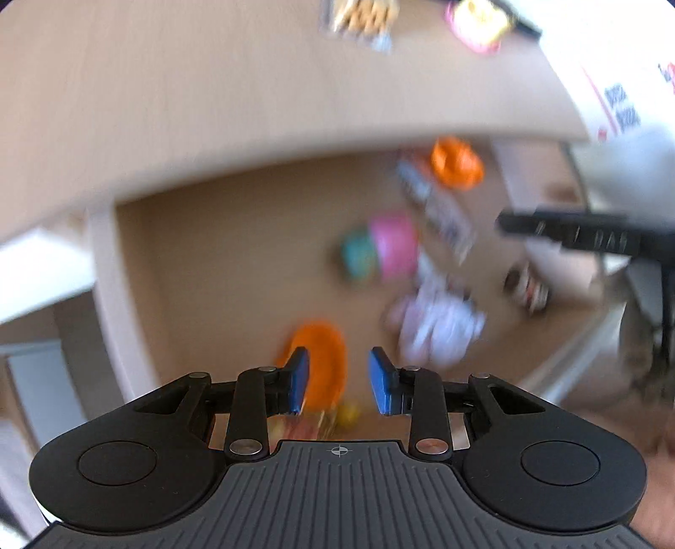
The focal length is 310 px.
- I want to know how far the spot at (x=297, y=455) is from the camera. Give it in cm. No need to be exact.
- 6 cm
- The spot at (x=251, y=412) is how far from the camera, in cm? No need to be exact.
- 7 cm
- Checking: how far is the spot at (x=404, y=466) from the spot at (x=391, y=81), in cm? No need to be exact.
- 17 cm
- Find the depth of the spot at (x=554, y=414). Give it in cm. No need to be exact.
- 6 cm
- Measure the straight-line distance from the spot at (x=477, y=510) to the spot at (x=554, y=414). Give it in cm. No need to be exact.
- 4 cm
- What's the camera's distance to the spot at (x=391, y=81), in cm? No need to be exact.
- 14 cm
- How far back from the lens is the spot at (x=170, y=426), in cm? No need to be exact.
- 6 cm
